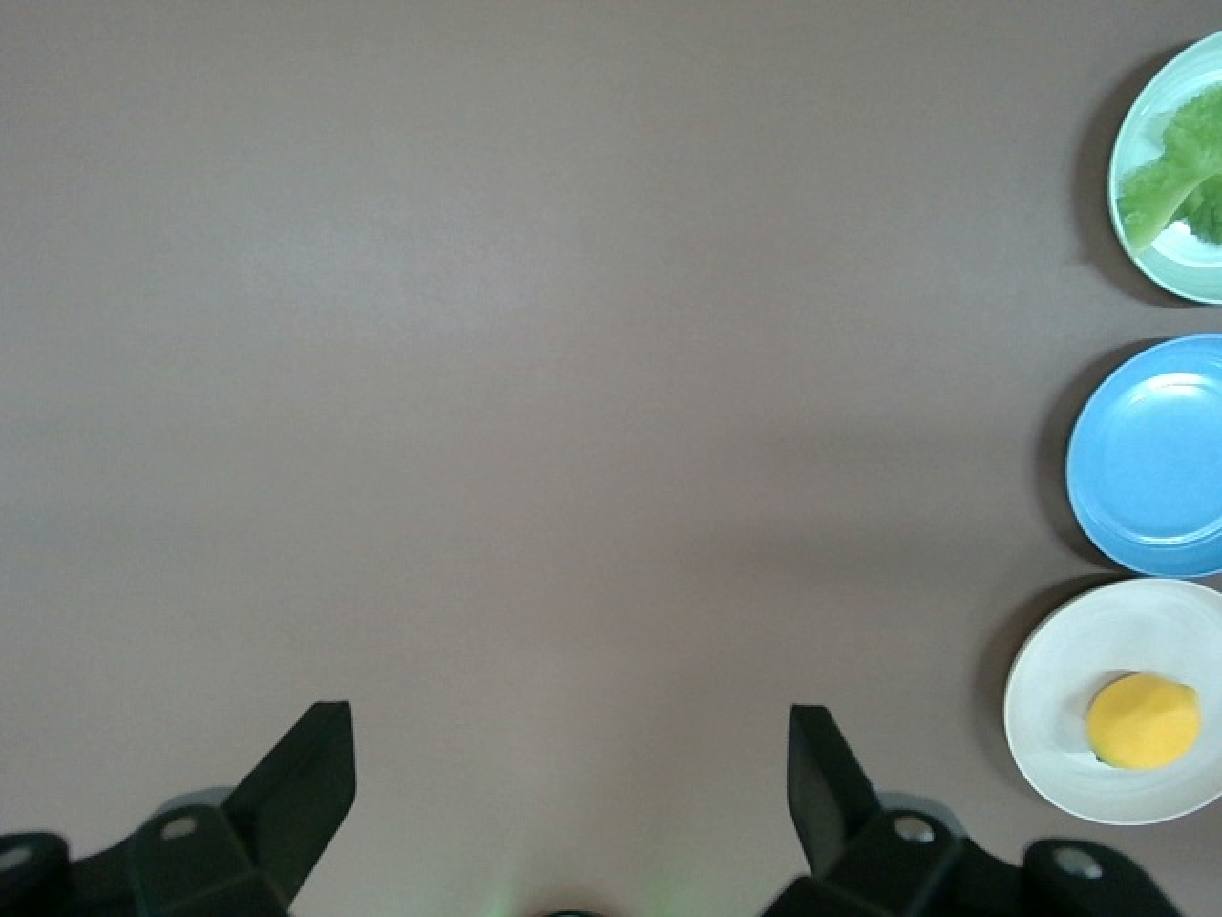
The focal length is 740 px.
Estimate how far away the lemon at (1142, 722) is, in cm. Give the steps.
Actual size ≈ 7.7 cm
Opposite edges: (1142, 673), (1142, 768)
Apparent size = 768 - 673 = 95 px
Distance = focal length · actual size / apparent size = 740 · 7.7 / 95 = 60.0 cm
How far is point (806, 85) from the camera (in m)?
0.569
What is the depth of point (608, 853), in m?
0.688
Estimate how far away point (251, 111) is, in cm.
58.4
